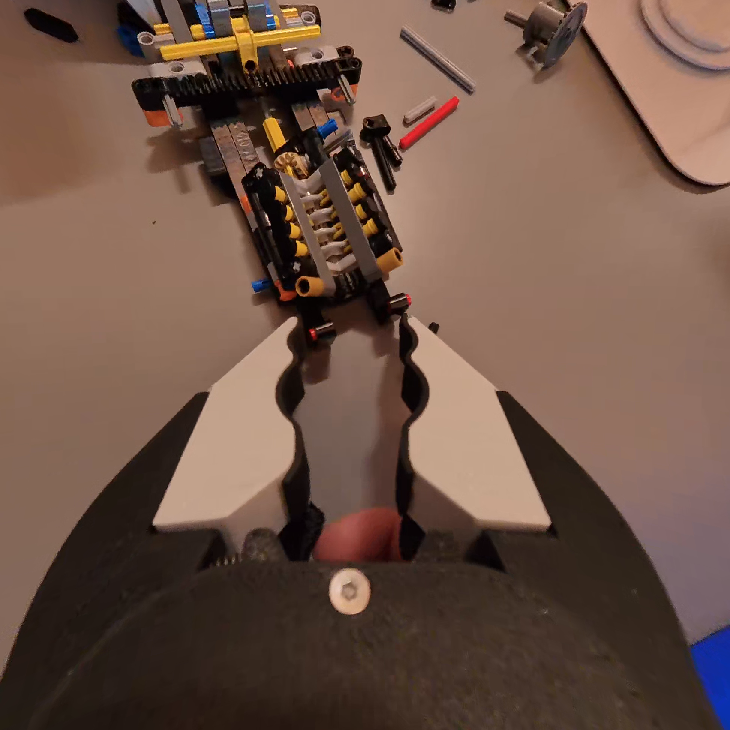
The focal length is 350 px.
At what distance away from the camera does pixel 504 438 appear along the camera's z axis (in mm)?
81

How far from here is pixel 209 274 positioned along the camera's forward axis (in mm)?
154

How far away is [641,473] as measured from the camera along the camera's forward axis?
16.9cm

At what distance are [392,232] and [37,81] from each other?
0.617 ft

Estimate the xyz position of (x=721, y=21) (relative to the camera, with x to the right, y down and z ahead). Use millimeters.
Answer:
(236, -228, 227)

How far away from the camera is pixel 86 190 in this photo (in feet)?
0.49

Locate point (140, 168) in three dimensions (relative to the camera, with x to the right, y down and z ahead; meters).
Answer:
(-0.106, -0.093, 0.157)

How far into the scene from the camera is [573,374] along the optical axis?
17.4 centimetres

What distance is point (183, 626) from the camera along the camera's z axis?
0.05 metres

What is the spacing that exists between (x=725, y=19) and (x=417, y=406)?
352mm

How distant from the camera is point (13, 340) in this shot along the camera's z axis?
0.442 feet

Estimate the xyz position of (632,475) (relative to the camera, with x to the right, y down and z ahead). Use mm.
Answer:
(126, 51, 169)

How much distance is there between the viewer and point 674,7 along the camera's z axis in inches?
8.74

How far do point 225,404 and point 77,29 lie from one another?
0.739 ft

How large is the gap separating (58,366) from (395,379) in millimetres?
140

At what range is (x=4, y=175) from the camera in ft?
0.48

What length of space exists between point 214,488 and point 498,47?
0.935 feet

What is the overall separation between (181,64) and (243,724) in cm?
21.4
